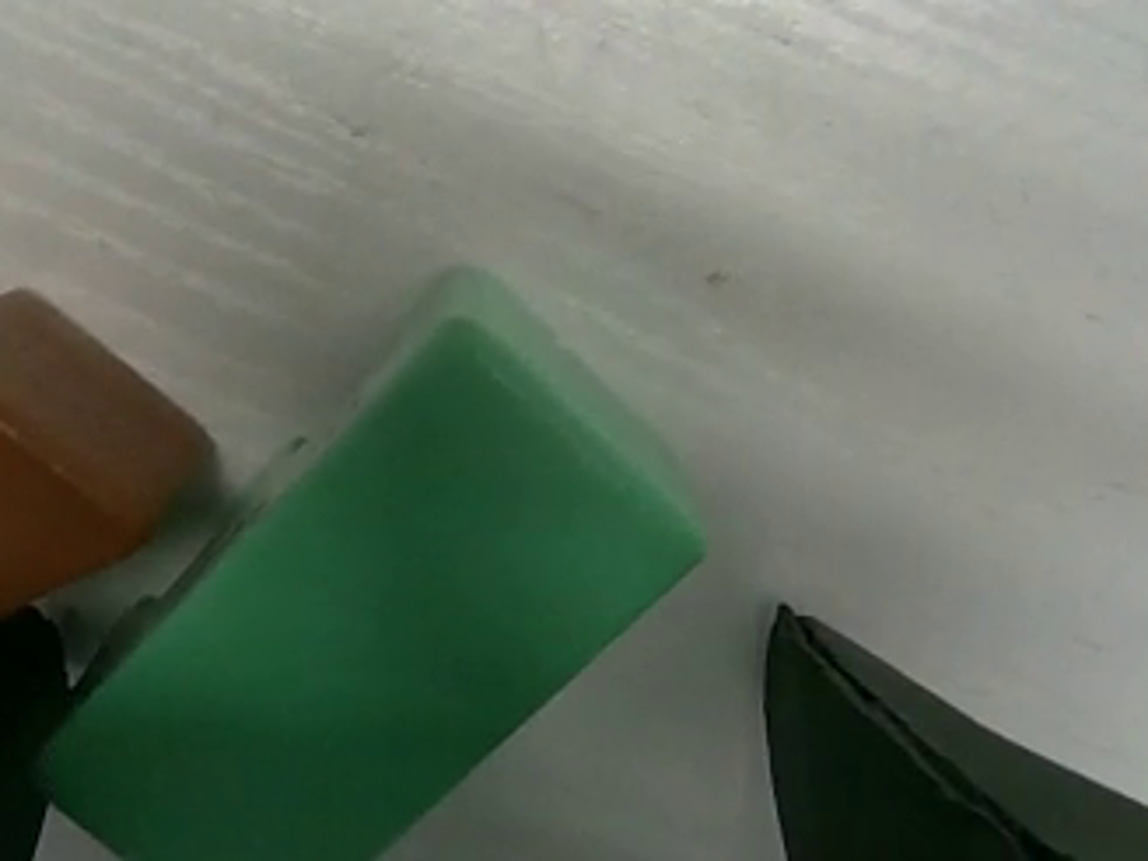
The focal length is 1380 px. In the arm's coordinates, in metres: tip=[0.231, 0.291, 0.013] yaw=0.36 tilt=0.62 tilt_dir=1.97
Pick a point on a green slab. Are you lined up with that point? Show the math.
Green slab: at (449, 554)
Going straight down, the gripper lands at: (411, 649)
Offset right in the picture ≈ 0.006 m
Offset up in the picture ≈ 0.021 m
Picture right, in the arm's axes = (cos(yaw), sin(yaw)) = (cos(0.36), sin(0.36)) = (0.936, 0.352)
Picture up, in the arm's axes = (-sin(yaw), cos(yaw)) = (-0.352, 0.936)
Move = offset right × picture right + offset up × picture up = 0.006 × (0.936, 0.352) + 0.021 × (-0.352, 0.936) = (-0.002, 0.022) m
Target = tip + move = (0.231, 0.291) + (-0.002, 0.022) = (0.229, 0.313) m
Length of the move = √((-0.002)² + 0.022²) = 0.022 m
Lined up (within 0.02 m)? 0.022 ≥ 0.02, so no
